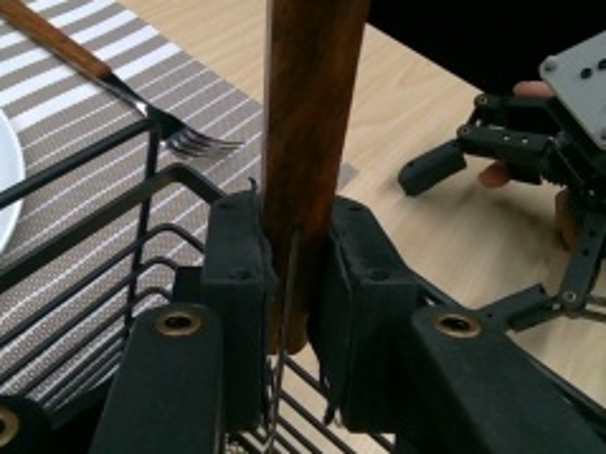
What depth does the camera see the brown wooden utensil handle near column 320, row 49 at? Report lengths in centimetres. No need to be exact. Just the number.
7
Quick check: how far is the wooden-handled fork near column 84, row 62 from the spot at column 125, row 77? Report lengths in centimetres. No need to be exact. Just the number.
3
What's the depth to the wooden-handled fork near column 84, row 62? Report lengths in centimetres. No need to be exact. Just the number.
33
